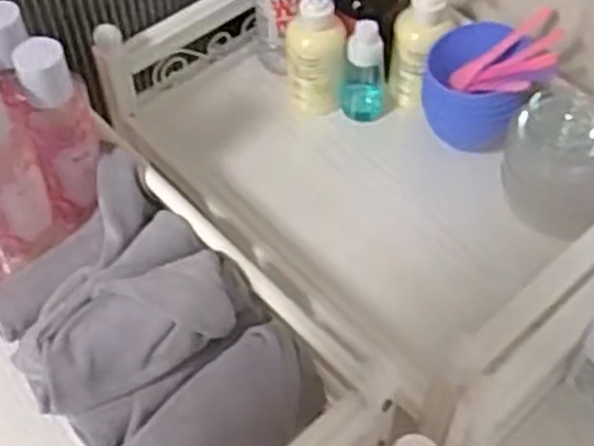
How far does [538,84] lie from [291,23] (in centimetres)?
25.0

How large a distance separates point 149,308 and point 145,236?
90 millimetres

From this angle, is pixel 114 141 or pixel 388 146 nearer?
pixel 114 141

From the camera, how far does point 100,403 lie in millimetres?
668

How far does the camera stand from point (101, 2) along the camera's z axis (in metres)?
0.911

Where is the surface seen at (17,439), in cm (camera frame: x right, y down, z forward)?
(-24.4, 18.8, 74.4)

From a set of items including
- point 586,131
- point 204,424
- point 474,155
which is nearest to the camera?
point 204,424

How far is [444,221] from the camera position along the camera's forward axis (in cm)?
84.3

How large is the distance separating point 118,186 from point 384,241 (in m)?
0.272

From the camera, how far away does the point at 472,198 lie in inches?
33.03

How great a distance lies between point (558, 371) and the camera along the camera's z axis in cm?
72.1

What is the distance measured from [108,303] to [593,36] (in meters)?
0.488

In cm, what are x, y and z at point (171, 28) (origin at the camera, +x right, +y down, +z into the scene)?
(-12.6, -19.6, 84.1)

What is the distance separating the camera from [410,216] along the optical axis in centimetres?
85.7

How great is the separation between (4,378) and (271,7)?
1.449 ft

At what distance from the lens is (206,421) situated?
2.164 ft

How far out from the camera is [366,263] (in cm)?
84.6

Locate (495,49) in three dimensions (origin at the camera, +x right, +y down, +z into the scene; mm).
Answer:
(187, -163, 795)

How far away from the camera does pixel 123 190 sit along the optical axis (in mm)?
755

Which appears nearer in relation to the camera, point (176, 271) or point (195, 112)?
point (176, 271)

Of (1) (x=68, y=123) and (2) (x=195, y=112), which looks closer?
(1) (x=68, y=123)

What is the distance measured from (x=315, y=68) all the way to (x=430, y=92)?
0.389 ft

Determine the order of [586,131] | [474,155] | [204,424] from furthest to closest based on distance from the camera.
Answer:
[474,155] > [586,131] > [204,424]
